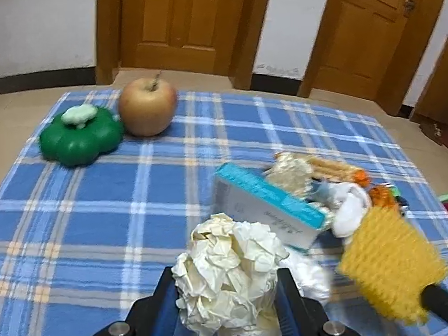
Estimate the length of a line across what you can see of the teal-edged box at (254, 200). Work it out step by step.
Real span ≈ 8.7 cm
Edges: (213, 181), (321, 231)
Span in pixels = √((321 - 213)² + (231 - 181)²) = 119 px
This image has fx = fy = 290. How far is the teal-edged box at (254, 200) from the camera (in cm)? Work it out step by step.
Depth = focal length · real span / span in pixels = 290 · 8.7 / 119 = 21.2 cm
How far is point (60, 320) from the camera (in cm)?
15.5
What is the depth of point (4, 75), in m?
1.30
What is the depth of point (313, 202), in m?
0.23
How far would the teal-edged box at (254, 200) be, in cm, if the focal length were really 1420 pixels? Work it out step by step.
Depth = focal length · real span / span in pixels = 1420 · 8.7 / 119 = 103.8 cm
